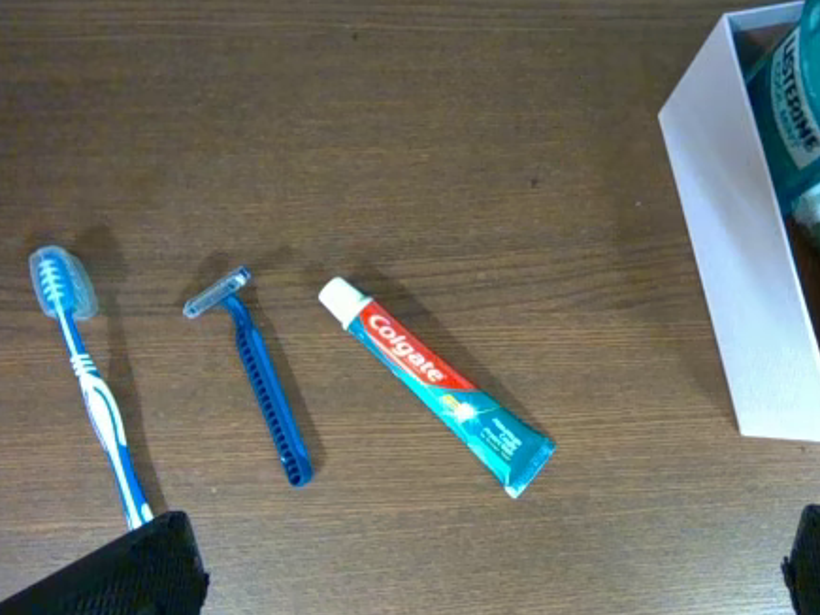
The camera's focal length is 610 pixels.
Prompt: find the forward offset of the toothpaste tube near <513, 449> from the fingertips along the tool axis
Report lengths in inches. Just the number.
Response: 7.2

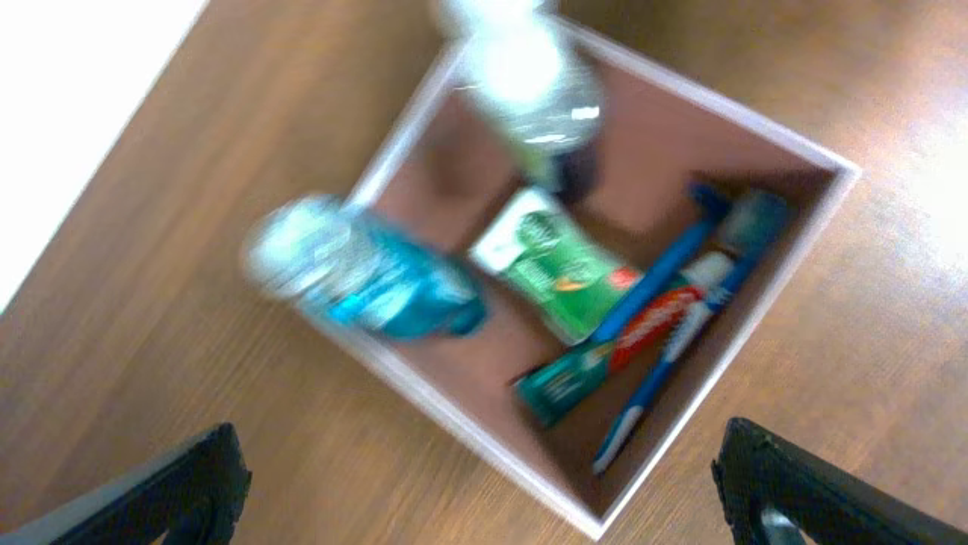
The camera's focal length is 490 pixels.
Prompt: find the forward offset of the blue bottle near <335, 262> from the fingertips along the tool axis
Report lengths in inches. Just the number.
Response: 3.3

